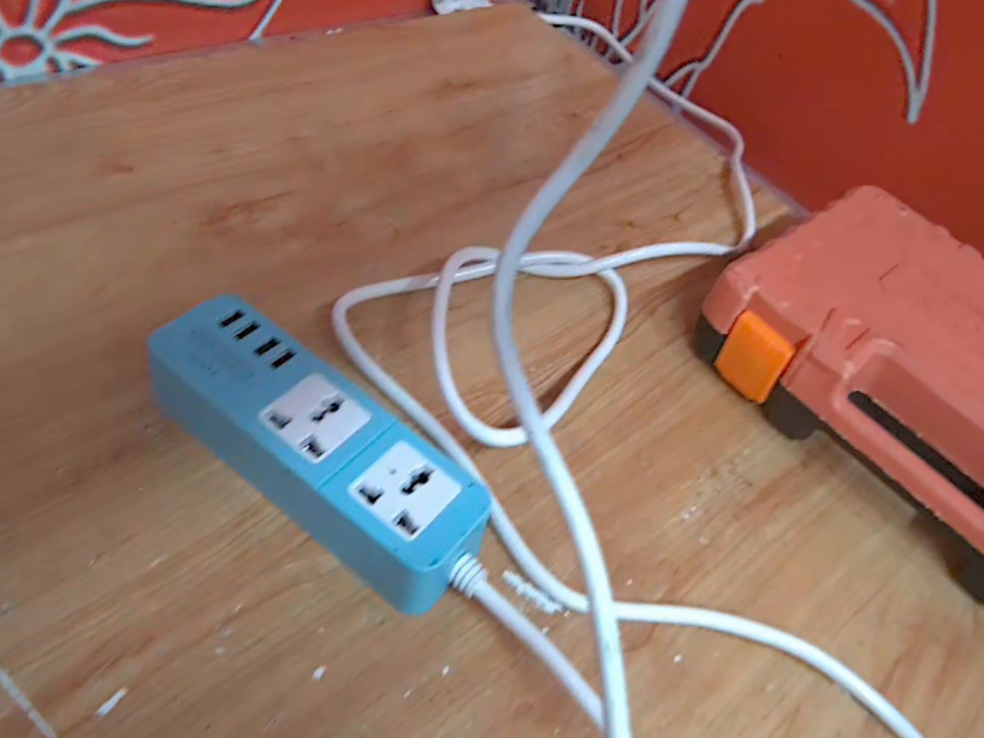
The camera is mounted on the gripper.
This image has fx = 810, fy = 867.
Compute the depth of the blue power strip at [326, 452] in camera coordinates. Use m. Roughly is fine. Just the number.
0.33
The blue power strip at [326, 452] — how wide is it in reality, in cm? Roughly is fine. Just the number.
6
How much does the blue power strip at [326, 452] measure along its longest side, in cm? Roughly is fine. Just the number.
16
